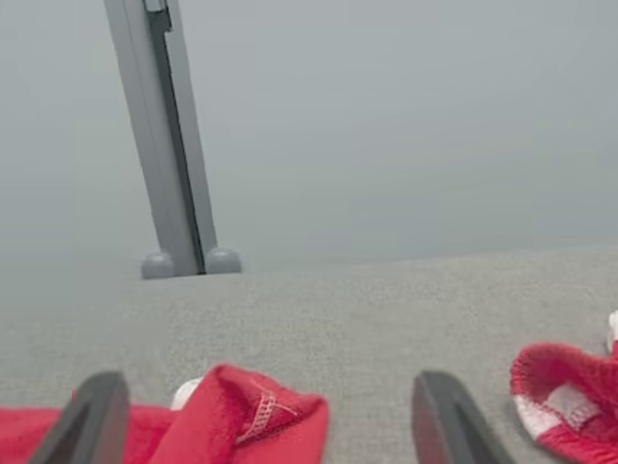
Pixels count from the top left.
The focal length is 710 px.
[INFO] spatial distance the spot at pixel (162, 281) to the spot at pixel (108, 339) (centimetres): 8.3
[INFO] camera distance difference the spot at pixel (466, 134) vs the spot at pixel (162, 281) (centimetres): 29.3
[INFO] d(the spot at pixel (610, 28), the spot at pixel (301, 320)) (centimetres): 48.9
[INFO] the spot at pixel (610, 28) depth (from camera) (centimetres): 71.2
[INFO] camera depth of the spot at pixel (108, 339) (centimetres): 38.2
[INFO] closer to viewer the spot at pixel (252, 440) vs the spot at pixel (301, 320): spot at pixel (252, 440)
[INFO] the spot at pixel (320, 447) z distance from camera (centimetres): 27.9
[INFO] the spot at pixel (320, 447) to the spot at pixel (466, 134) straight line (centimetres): 52.9
